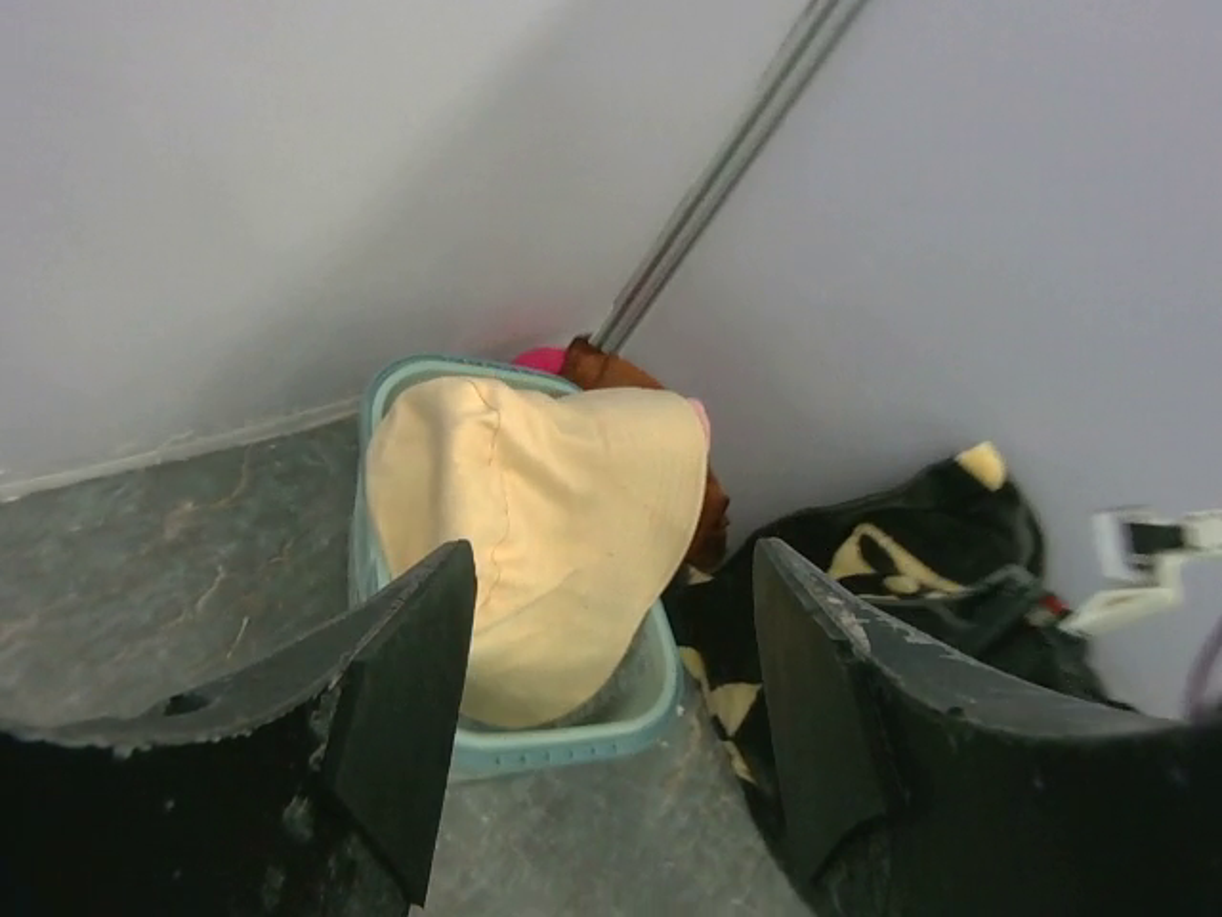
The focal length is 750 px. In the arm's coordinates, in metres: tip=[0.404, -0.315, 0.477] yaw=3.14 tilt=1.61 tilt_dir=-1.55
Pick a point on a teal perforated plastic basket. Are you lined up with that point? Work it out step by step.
Teal perforated plastic basket: pixel (634, 721)
Spot straight below the gripper: below the picture
Gap right in the picture ~ 0.160 m
Gap up in the picture ~ 0.101 m
Picture right, in the arm's axes = (cos(yaw), sin(yaw)) = (cos(3.14), sin(3.14)) = (-1.000, 0.002)
Picture up, in the arm's axes = (-sin(yaw), cos(yaw)) = (-0.002, -1.000)
Move = gap right * picture right + gap up * picture up = 0.160 * (-1.000, 0.002) + 0.101 * (-0.002, -1.000) = (-0.160, -0.101) m
New position = tip + move = (0.404, -0.315) + (-0.160, -0.101) = (0.244, -0.416) m
Distance to move = sqrt((-0.160)**2 + (-0.101)**2) = 0.189 m
Lined up (within 0.02 m)? 0.189 >= 0.02, so no
